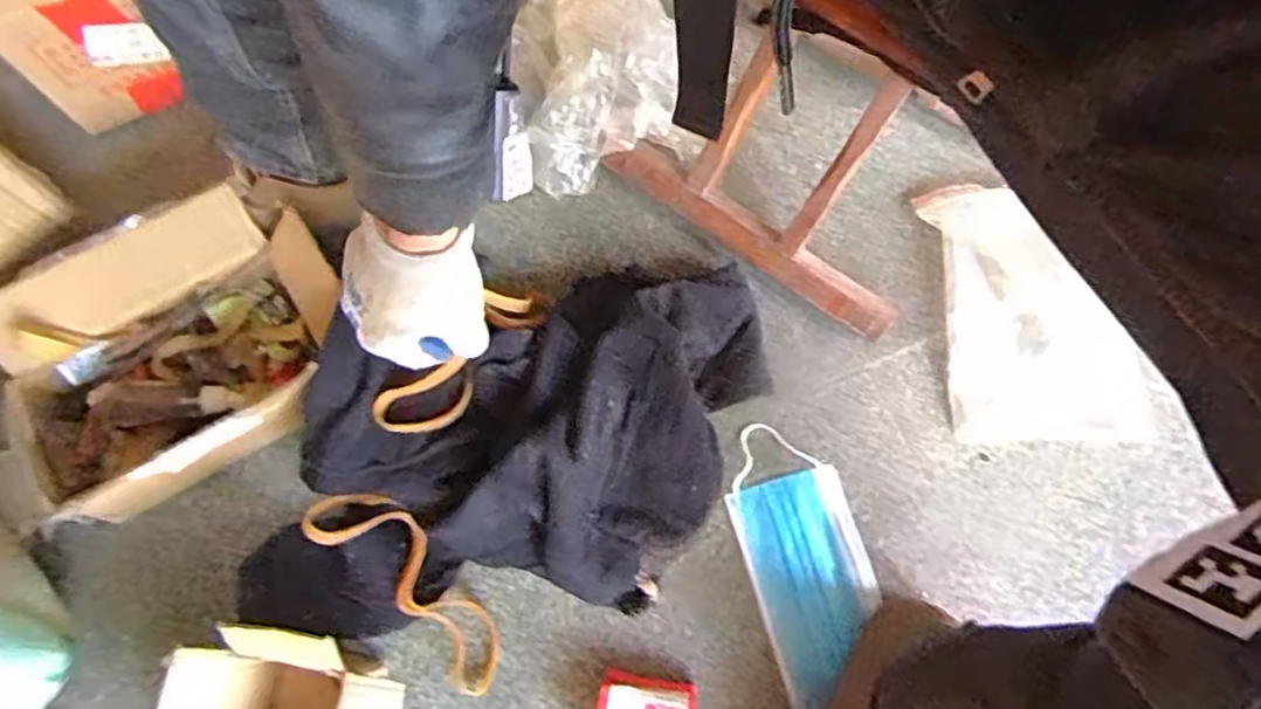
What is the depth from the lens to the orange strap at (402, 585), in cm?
57.3
